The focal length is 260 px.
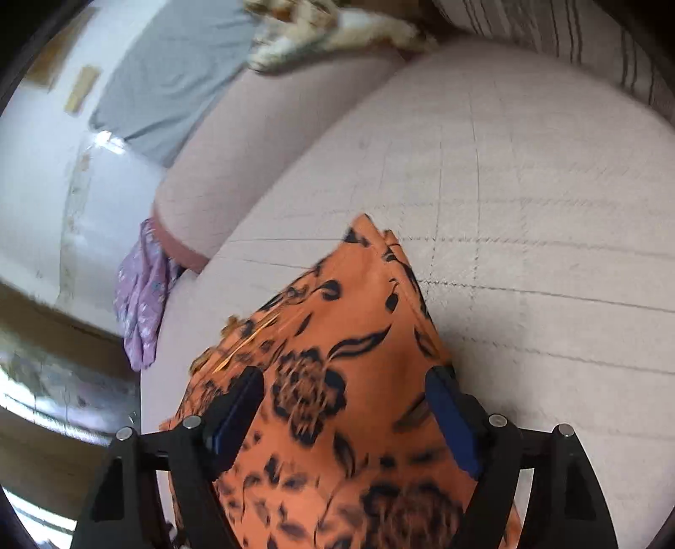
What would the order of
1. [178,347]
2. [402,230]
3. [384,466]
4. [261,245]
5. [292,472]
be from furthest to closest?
[178,347] → [261,245] → [402,230] → [292,472] → [384,466]

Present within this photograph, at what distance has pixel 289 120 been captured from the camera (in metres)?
0.383

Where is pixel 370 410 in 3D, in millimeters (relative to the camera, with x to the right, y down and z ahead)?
(19, 70, 146)

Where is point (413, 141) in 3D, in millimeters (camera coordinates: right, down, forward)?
(84, -175, 251)

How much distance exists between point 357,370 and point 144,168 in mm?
828

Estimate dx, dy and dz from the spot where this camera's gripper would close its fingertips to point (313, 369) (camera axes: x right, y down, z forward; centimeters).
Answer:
(-2.1, 1.9, 5.9)

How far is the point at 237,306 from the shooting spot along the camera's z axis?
37.1 cm

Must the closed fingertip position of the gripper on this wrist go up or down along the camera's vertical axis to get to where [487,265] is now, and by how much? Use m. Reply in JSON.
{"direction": "up", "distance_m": 0.055}

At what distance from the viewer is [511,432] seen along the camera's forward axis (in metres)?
0.062

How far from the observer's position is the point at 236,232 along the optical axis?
1.633 feet

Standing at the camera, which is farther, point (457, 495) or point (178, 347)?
point (178, 347)

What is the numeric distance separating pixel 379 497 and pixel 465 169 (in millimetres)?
252

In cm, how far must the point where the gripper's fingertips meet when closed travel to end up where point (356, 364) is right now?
3.9

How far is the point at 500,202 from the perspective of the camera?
6.11 inches

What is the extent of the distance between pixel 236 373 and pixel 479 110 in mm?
403

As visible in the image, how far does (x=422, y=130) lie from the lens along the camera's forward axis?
25.0 centimetres

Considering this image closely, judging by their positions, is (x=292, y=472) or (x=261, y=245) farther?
(x=261, y=245)

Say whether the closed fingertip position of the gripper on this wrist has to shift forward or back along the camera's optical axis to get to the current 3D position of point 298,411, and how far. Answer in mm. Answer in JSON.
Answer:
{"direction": "forward", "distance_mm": 53}

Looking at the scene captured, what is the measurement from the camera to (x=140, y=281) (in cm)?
56.2

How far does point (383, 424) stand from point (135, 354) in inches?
31.03

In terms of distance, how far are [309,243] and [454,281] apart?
19.4 cm

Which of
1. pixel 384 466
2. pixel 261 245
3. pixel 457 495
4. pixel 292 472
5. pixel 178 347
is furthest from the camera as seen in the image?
pixel 178 347

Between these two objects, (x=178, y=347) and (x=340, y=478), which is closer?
(x=340, y=478)

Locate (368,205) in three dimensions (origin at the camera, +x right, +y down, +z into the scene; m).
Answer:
(0.030, -0.092, 0.257)

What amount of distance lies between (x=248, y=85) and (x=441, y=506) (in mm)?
620

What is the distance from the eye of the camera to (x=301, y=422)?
176 mm

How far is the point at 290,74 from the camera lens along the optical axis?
13.18 inches
